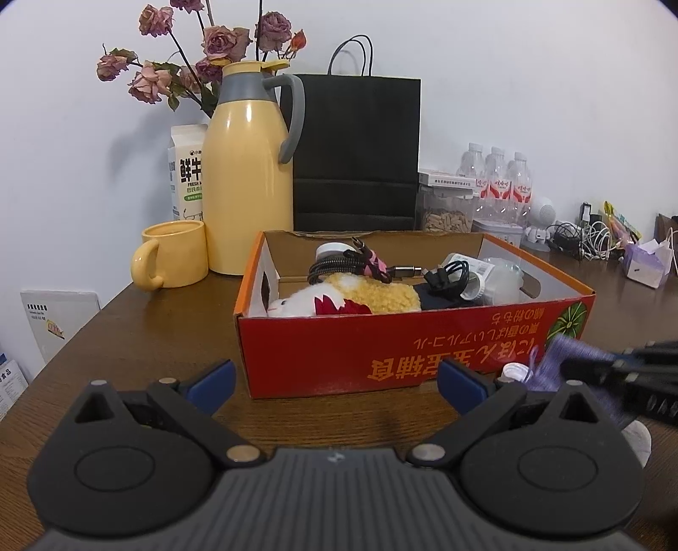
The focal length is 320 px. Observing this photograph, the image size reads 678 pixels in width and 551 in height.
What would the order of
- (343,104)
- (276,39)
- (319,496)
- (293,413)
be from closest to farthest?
(319,496) < (293,413) < (276,39) < (343,104)

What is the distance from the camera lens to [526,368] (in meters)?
0.24

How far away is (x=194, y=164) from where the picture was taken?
461 millimetres

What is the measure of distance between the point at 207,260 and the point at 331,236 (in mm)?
194

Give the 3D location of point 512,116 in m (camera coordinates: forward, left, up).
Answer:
(0.604, -0.425, 0.404)

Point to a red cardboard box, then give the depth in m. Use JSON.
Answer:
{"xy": [382, 352], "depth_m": 0.213}

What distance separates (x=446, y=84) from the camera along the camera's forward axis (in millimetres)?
577

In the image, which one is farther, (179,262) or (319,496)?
(179,262)

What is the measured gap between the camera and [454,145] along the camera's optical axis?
0.63 m

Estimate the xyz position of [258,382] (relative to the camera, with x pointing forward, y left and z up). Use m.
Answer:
(0.211, 0.056, -0.069)

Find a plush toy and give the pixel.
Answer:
(360, 297)

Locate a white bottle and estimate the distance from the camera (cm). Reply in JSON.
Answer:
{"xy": [483, 280], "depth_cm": 29.8}

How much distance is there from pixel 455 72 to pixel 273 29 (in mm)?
424

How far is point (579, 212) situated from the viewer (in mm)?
702

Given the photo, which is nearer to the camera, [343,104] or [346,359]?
[346,359]

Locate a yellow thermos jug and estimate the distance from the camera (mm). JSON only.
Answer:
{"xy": [246, 178], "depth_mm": 396}

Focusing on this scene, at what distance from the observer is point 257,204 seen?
412mm

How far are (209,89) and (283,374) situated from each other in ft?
1.75

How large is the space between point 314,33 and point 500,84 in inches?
17.53

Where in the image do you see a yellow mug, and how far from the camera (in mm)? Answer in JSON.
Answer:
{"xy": [170, 254], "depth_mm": 381}

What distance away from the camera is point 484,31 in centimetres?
51.5

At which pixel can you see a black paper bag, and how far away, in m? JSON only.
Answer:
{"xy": [356, 148], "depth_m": 0.530}

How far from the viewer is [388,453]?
60 mm
